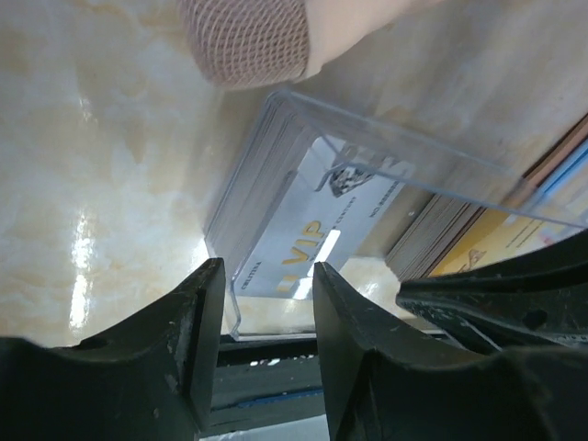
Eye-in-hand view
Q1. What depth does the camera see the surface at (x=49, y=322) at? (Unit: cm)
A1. about 21.1 cm

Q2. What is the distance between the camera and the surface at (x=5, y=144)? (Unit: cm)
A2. about 14.3 cm

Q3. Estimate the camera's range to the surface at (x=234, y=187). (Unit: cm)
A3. about 19.2 cm

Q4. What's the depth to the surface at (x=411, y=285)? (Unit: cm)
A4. about 20.9 cm

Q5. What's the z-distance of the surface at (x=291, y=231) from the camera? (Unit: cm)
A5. about 17.0 cm

